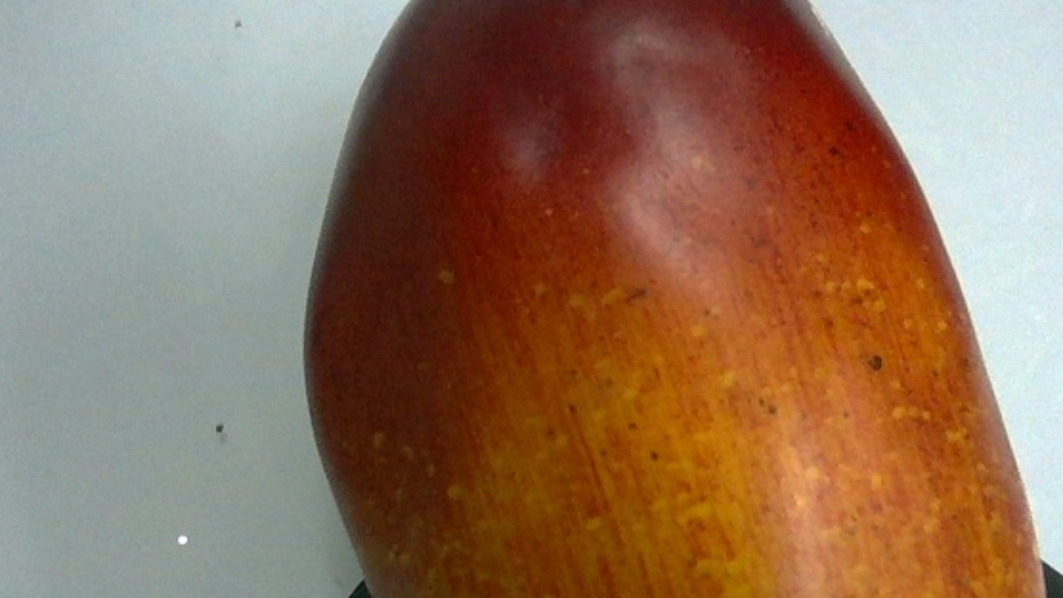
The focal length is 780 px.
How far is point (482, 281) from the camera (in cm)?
6.1
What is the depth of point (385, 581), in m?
0.06
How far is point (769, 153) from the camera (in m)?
0.06
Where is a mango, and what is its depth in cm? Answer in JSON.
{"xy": [673, 392], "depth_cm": 5.8}
